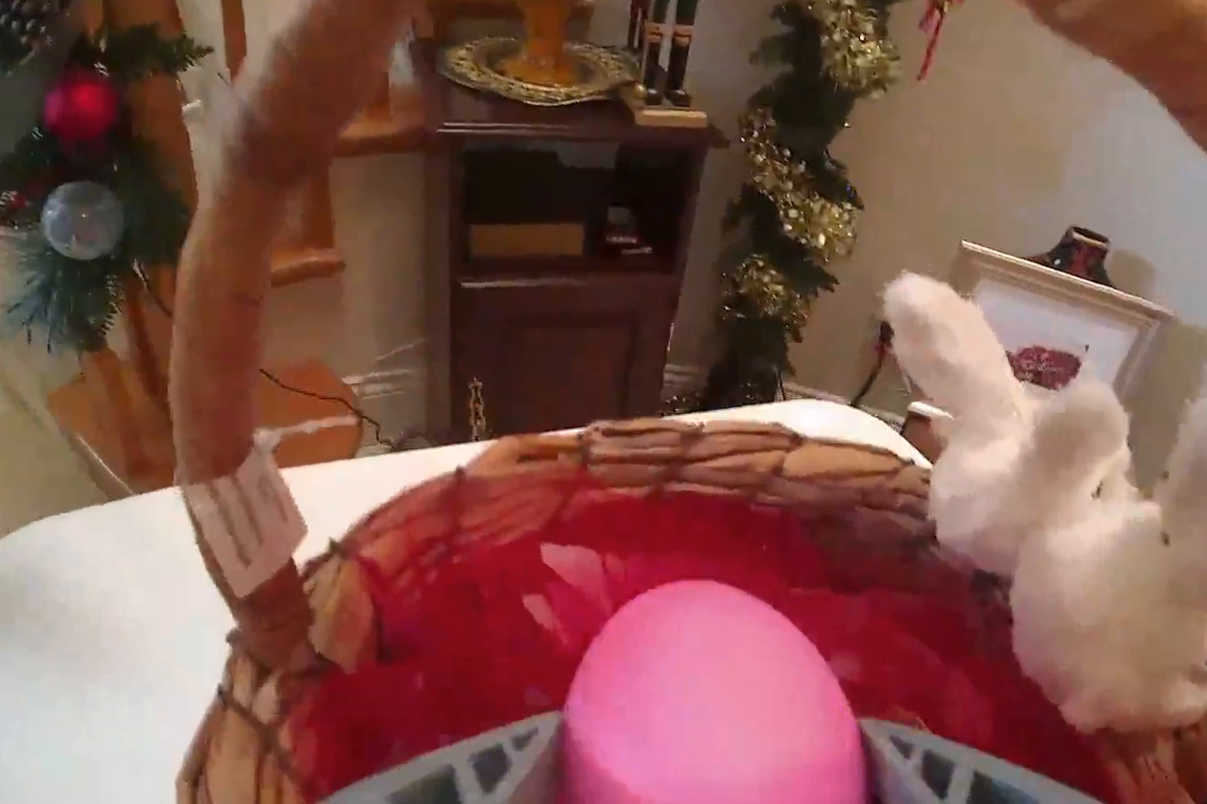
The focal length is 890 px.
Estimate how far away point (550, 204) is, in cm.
111.1
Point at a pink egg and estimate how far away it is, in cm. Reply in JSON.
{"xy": [716, 767], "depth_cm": 10.2}
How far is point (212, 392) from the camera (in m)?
0.137
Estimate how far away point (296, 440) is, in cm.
125.4
